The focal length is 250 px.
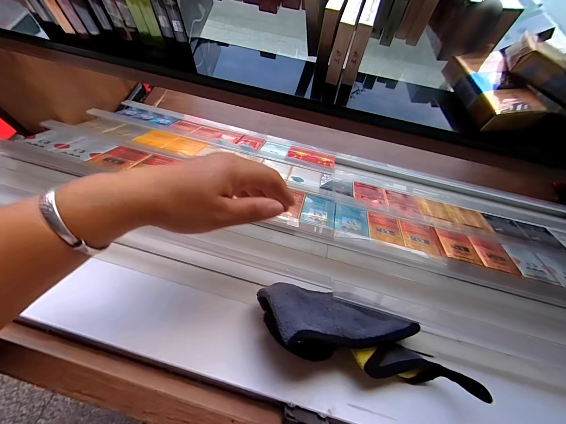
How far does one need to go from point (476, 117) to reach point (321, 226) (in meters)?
0.233

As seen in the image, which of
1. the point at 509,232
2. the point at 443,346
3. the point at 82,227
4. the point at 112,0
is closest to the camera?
the point at 82,227

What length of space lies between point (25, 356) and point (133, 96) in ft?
2.377

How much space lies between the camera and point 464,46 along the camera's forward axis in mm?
264

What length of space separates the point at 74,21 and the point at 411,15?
0.352m

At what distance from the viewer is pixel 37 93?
1.602 feet

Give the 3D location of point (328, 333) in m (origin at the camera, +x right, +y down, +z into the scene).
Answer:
(0.038, 0.102, 0.210)

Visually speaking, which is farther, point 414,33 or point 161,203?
point 414,33

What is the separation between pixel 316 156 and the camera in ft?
2.011

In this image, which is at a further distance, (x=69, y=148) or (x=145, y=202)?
(x=69, y=148)

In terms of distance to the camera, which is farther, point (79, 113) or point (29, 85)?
point (79, 113)

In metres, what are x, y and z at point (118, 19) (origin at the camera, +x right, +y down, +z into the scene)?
(-0.166, -0.194, 0.254)

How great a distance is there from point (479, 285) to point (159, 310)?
1.377ft

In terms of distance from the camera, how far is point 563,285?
1.235 feet

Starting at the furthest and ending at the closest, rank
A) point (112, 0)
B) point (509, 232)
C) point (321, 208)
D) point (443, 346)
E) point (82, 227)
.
point (509, 232)
point (321, 208)
point (443, 346)
point (112, 0)
point (82, 227)

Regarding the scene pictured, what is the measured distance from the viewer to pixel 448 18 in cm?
26.6

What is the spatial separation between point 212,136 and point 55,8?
0.369 meters

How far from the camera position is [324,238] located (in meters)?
0.386

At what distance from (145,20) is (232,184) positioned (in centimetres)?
19.9

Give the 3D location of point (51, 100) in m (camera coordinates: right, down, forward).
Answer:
(-0.473, -0.229, 0.515)

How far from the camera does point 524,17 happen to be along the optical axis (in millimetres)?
274

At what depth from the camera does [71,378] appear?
170mm

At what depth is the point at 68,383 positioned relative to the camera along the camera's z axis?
6.68 inches
